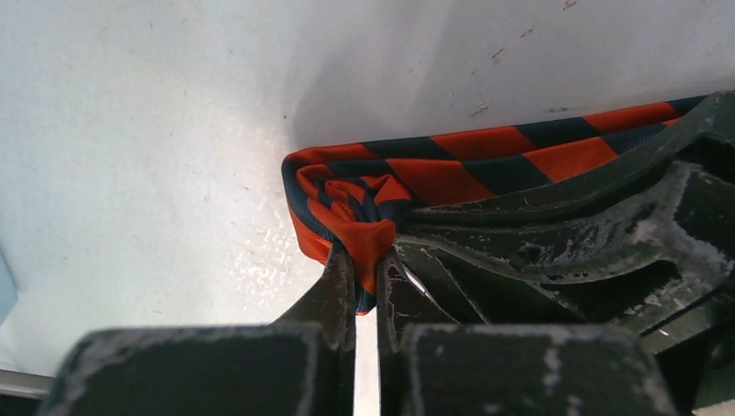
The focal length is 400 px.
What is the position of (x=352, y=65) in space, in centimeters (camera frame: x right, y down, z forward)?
(-0.5, -5.0, 14.1)

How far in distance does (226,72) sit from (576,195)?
4.77 inches

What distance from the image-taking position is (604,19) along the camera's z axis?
0.134 meters

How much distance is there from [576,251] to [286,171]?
0.108m

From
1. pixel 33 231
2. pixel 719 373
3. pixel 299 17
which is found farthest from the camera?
pixel 33 231

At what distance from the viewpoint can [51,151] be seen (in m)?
0.157

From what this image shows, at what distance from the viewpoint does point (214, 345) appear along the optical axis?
0.033 m

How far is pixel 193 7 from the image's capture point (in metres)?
0.129

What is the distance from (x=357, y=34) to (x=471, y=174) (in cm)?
6.7

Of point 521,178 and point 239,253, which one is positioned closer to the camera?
point 521,178

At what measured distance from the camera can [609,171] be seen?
0.110 m

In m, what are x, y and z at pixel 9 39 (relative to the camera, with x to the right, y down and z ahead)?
(-0.117, -0.055, 0.133)

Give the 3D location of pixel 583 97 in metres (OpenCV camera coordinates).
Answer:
(0.082, -0.042, 0.150)

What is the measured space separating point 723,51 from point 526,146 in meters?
0.076

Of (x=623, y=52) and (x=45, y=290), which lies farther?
(x=45, y=290)

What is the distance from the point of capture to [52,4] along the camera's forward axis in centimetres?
12.7

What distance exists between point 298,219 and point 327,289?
0.061 metres

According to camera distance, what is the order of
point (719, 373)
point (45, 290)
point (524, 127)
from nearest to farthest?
point (719, 373)
point (524, 127)
point (45, 290)

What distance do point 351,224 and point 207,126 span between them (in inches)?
2.80

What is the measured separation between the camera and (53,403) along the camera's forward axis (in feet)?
0.102

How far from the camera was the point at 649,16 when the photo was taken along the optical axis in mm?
133

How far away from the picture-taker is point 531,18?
0.133 metres

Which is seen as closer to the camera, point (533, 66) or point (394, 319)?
point (394, 319)
